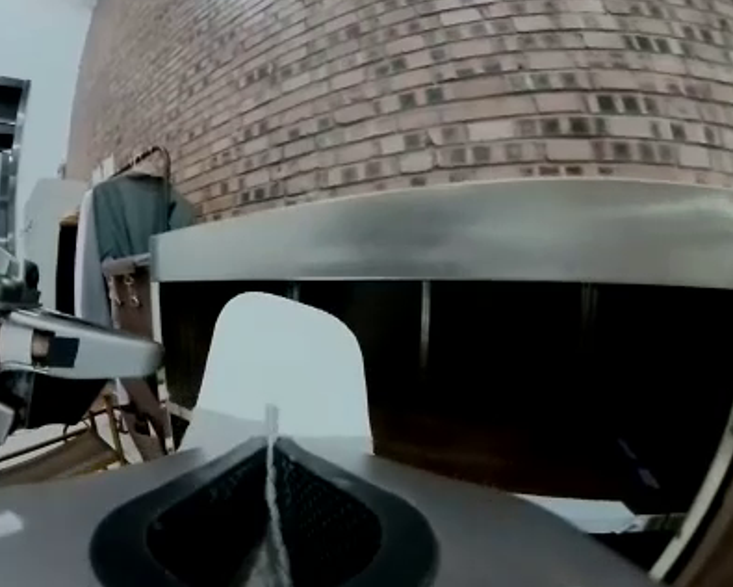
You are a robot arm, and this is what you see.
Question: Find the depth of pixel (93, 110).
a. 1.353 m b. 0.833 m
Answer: a. 1.353 m

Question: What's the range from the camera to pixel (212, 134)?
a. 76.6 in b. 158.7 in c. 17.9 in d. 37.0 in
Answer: d. 37.0 in

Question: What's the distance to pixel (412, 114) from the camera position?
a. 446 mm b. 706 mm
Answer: b. 706 mm

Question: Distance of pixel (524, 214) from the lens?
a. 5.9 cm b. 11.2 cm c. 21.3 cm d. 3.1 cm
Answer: c. 21.3 cm

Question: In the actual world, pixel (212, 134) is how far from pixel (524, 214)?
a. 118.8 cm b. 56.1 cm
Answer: a. 118.8 cm

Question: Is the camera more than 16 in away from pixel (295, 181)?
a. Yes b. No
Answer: a. Yes

